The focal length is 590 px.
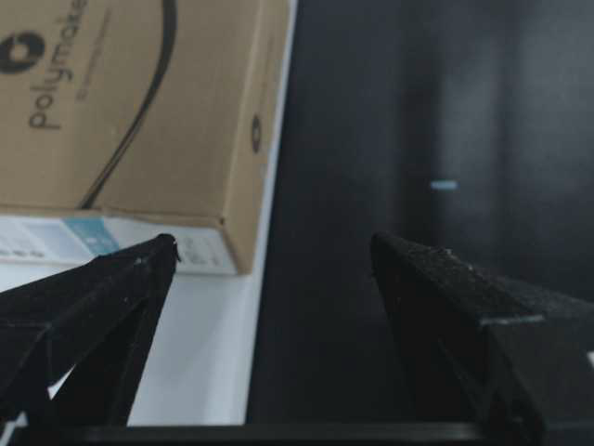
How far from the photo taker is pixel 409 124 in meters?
0.463

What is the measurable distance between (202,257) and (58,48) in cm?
16.2

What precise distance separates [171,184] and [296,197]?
0.487 ft

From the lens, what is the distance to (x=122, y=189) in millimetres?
312

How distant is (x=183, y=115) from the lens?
12.97 inches

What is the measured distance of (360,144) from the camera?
0.459m

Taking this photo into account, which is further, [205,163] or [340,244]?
[340,244]

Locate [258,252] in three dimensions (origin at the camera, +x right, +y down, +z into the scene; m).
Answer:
(-0.018, 0.022, 0.391)

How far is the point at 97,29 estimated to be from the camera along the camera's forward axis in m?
0.371

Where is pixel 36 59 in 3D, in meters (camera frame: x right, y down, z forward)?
(-0.155, -0.099, 0.365)

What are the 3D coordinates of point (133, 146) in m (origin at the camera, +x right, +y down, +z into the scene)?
(-0.084, -0.040, 0.324)

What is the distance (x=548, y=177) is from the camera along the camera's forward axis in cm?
42.8

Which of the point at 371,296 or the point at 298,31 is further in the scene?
the point at 298,31

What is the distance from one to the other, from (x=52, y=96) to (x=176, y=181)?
0.343 feet

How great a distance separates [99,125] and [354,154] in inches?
7.83

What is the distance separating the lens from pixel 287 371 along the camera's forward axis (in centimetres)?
37.7

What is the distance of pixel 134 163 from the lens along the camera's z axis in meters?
0.319

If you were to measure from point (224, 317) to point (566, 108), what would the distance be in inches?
12.20

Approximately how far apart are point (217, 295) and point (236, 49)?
147 mm

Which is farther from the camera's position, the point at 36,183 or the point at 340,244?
the point at 340,244

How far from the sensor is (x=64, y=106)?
1.129 feet
